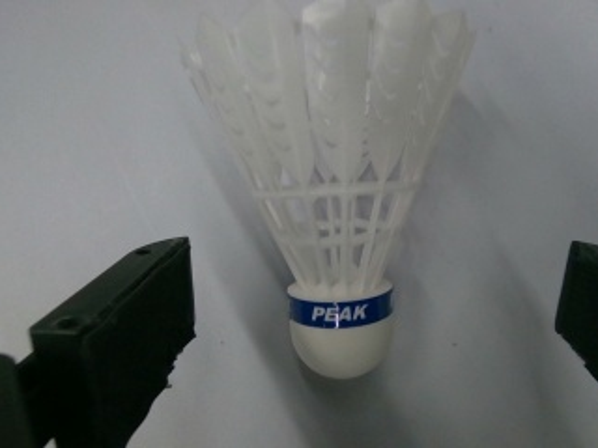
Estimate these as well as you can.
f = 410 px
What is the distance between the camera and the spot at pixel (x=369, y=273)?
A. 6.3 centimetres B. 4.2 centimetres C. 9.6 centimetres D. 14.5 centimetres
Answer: C.
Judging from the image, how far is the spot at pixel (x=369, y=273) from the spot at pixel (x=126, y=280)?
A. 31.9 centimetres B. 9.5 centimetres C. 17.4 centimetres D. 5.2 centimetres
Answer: D.
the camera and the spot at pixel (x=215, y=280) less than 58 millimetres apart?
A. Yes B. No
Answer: B.
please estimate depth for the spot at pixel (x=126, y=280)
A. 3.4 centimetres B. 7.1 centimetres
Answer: B.
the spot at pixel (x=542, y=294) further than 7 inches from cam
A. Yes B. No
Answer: B.
